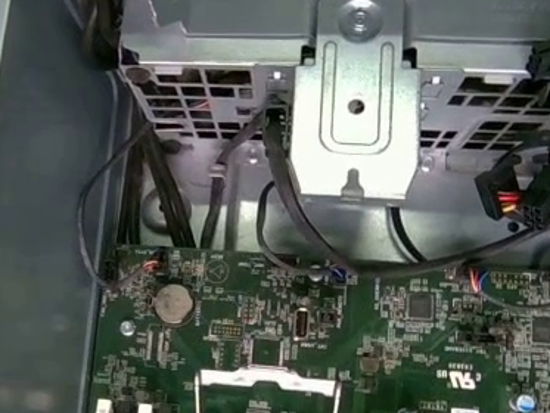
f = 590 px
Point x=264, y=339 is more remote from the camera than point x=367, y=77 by 52 mm.
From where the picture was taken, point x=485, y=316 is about 256 mm away.
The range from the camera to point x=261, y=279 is 255 mm.
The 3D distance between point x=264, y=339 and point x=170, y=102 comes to 106 mm.
